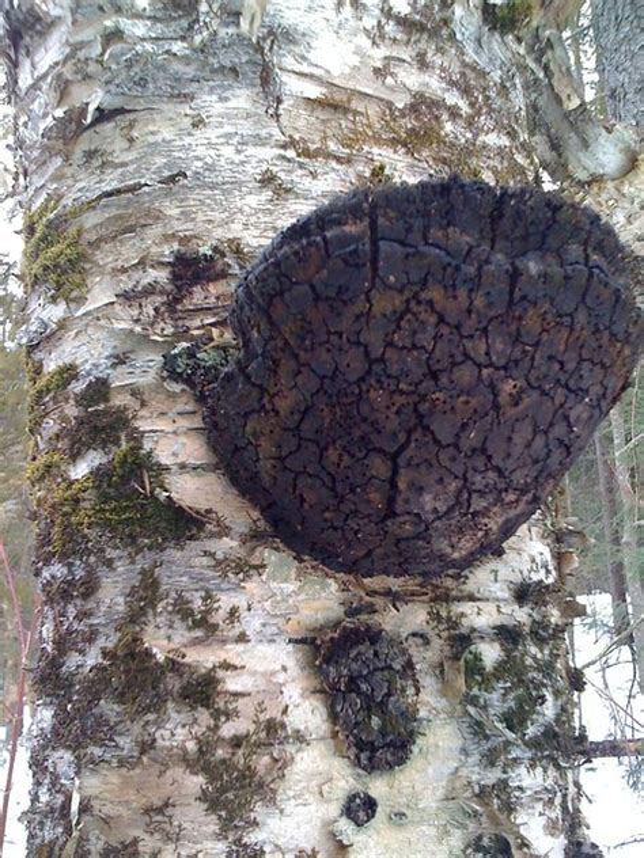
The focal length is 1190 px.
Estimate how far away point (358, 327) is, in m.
0.720
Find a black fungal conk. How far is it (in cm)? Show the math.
Position in the image: (423, 371)
Edges: (252, 497), (610, 228)
Size in pixels = sqrt((610 - 252)^2 + (497 - 228)^2) = 448 px
Real size ≈ 28.0 cm
Depth = focal length * real size / size in pixels = 1190 * 28.0 / 448 = 74.4 cm
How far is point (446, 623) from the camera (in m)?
0.854
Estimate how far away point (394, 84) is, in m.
0.966
